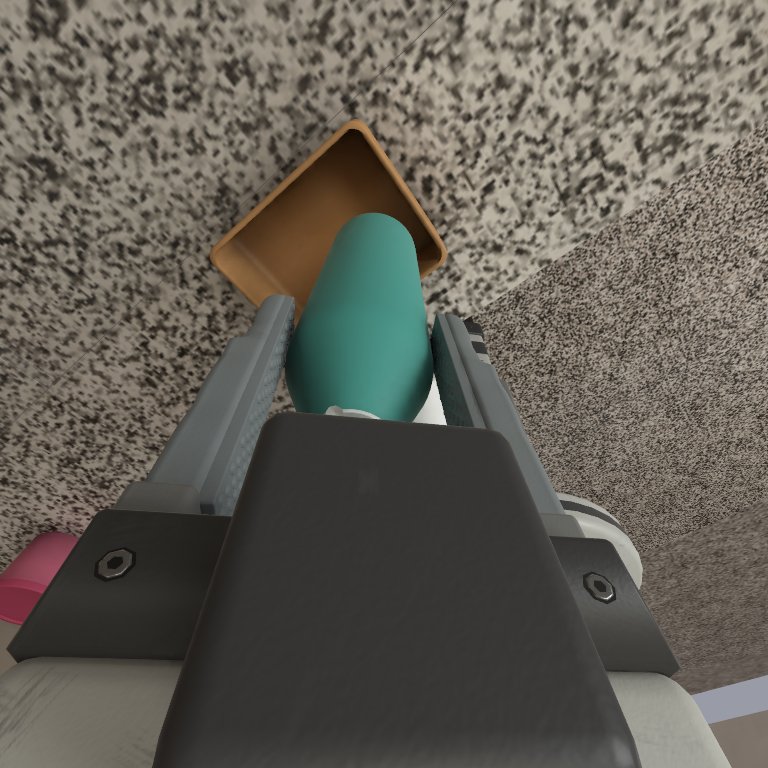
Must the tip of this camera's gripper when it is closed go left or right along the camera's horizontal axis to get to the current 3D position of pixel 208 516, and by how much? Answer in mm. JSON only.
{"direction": "left", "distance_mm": 18}

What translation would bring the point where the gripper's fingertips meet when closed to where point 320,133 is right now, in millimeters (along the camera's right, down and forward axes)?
(-38, -158, 133)

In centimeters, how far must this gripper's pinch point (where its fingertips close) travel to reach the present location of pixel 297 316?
20.8

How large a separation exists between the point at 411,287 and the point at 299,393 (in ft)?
0.243

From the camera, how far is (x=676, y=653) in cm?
254.1

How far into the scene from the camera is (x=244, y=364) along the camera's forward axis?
0.114m

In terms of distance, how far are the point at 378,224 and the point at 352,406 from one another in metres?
0.153

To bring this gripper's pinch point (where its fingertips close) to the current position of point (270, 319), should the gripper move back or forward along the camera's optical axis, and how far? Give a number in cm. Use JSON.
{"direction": "back", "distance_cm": 2.7}

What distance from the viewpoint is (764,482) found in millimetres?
1688

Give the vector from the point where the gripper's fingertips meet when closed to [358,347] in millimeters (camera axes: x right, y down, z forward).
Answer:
(0, 13, -38)

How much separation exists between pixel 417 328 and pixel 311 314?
0.038m

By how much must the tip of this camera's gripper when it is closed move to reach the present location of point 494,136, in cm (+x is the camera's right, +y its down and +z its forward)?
(9.0, -15.8, 13.7)

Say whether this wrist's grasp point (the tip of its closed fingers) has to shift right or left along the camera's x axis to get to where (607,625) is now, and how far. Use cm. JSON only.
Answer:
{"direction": "right", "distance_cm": 3.8}

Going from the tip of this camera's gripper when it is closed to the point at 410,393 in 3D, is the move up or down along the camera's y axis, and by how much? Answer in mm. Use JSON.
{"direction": "down", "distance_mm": 27}

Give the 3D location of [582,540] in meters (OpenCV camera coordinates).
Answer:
(0.032, 0.026, 0.067)

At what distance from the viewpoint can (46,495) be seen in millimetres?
501

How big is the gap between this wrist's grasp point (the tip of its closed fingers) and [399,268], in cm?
3.6

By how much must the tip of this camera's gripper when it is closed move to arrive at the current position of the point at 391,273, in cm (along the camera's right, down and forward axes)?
(1.1, -2.2, 0.6)

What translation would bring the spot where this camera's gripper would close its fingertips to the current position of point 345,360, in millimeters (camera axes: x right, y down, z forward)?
(-4, 17, -41)

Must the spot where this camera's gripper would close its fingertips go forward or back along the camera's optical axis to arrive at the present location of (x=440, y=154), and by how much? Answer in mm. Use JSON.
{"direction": "forward", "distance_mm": 143}
